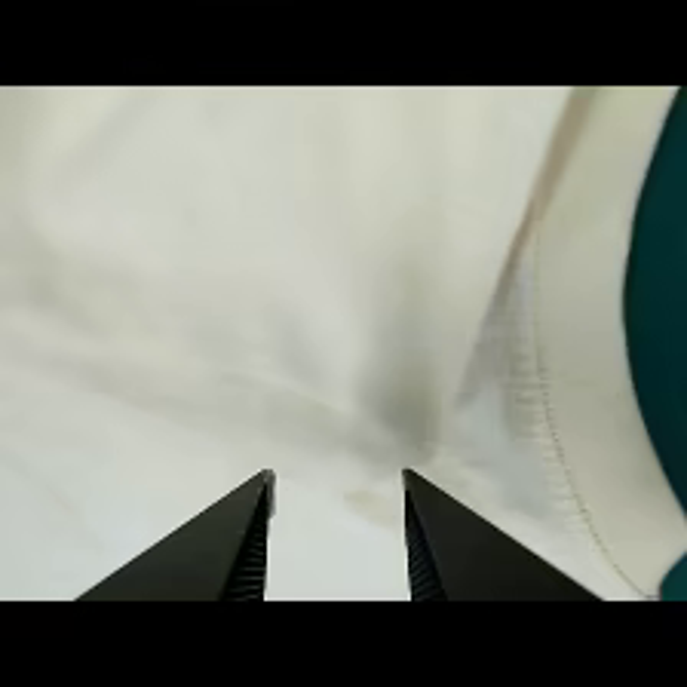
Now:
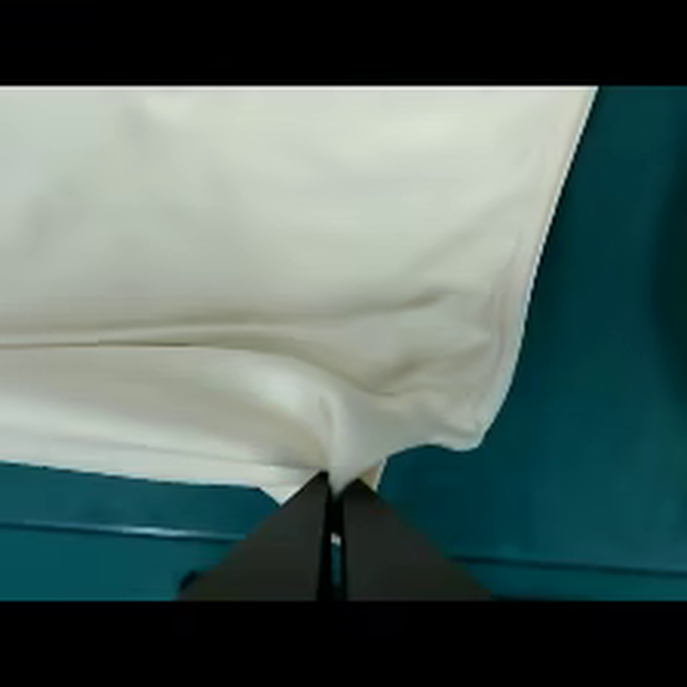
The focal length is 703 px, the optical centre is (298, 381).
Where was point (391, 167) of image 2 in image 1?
out of view
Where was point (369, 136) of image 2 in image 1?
out of view
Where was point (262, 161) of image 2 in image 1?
out of view
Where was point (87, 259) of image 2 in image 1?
out of view
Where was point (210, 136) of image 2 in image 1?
out of view
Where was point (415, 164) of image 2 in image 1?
out of view
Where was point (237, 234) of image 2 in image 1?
out of view
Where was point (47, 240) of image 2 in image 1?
out of view
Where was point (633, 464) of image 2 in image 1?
out of view
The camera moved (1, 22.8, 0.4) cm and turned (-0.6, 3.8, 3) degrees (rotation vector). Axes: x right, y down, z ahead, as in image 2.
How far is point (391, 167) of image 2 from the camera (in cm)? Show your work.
In image 1: out of view, so can't triangulate
Depth by eye ≈ 26.5 cm
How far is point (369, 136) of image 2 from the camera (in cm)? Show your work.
In image 1: out of view, so can't triangulate
Depth by eye ≈ 26.3 cm
